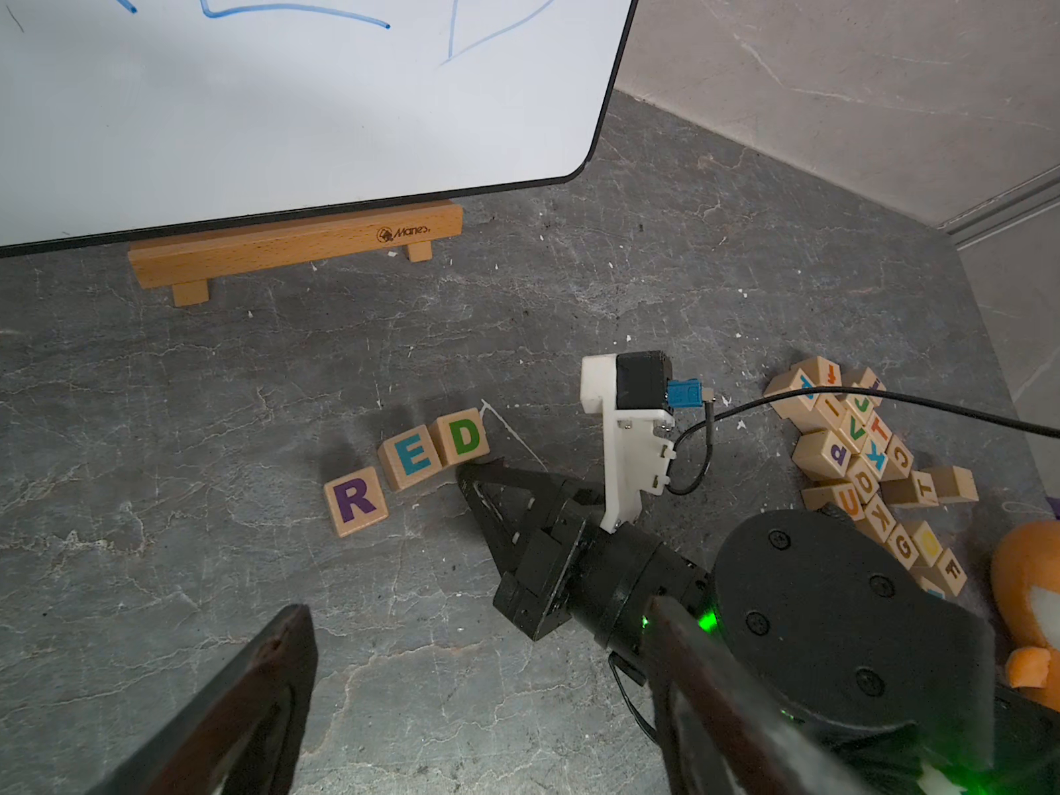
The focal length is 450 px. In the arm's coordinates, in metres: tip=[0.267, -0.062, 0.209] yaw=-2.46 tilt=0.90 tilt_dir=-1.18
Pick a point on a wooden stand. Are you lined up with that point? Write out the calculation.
Wooden stand: at (291, 244)
Where the gripper would land if it went straight down: (368, 594)
Error right in the image ≈ -0.067 m
Error up in the image ≈ 0.176 m
Image right, in the arm's axes = (cos(yaw), sin(yaw)) = (cos(-2.46), sin(-2.46)) = (-0.777, -0.630)
Image up, in the arm's axes = (-sin(yaw), cos(yaw)) = (0.630, -0.777)
Move = error right × image right + error up × image up = -0.067 × (-0.777, -0.630) + 0.176 × (0.630, -0.777) = (0.163, -0.095) m
Target = tip + move = (0.267, -0.062) + (0.163, -0.095) = (0.430, -0.157) m
Length of the move = √(0.163² + (-0.095)²) = 0.189 m
Lined up (within 0.02 m)? 0.189 ≥ 0.02, so no
